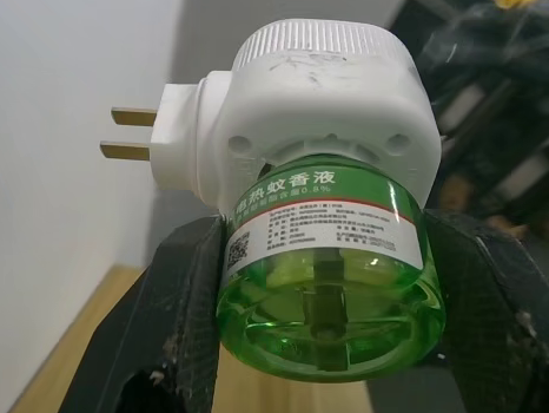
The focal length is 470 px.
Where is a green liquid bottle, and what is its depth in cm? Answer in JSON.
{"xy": [299, 320], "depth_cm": 7.7}
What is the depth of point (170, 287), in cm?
6.7
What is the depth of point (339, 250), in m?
0.07
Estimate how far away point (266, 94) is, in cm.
9.1
